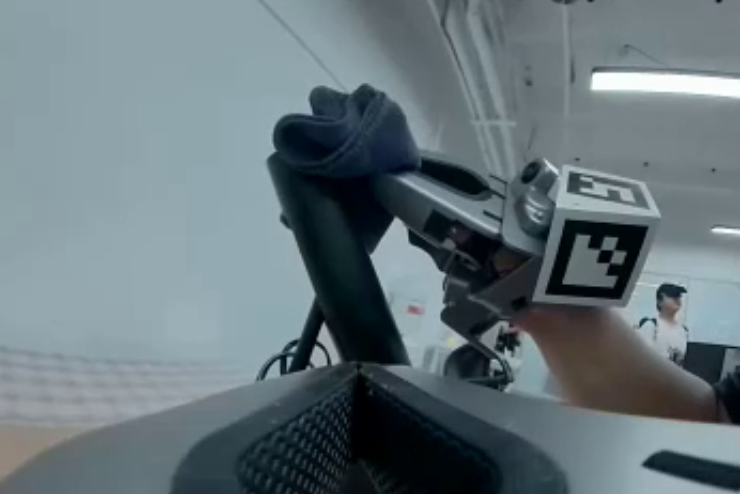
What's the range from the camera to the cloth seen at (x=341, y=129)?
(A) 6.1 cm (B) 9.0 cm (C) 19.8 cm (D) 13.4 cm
(C)

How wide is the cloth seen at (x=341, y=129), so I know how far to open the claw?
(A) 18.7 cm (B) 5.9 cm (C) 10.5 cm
(B)

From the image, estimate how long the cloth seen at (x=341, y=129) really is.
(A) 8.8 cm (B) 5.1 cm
(A)

